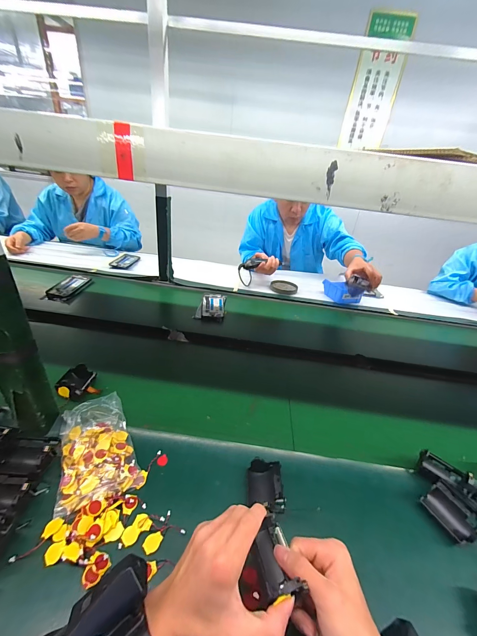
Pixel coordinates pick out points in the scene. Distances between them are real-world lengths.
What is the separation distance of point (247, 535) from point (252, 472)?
0.174 metres

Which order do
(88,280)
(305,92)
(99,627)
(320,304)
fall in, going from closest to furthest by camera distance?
(99,627) < (88,280) < (320,304) < (305,92)

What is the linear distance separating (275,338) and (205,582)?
40.71 inches

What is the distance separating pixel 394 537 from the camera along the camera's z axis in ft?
1.270

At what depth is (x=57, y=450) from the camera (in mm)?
423

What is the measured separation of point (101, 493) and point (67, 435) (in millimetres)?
121

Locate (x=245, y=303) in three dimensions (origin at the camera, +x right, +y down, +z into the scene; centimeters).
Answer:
(2.6, -5.5, 104.5)

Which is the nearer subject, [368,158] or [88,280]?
[368,158]

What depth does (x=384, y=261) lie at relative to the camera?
2292mm

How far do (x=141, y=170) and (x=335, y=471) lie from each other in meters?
0.516

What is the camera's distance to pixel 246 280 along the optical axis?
3.681 ft

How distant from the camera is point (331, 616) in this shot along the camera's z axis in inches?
9.43

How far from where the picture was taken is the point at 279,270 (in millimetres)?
1271

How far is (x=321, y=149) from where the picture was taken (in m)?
0.252

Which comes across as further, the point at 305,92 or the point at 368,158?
the point at 305,92

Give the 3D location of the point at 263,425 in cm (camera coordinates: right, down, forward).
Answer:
(5.1, 21.8, 54.0)

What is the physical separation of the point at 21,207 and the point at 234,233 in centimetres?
143.6

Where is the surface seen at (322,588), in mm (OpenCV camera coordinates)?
(79, 257, 252)

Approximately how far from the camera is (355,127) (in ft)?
6.262

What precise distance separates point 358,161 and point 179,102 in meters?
2.017

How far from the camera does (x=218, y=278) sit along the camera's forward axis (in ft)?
3.719

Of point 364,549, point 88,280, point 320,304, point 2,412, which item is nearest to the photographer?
point 364,549
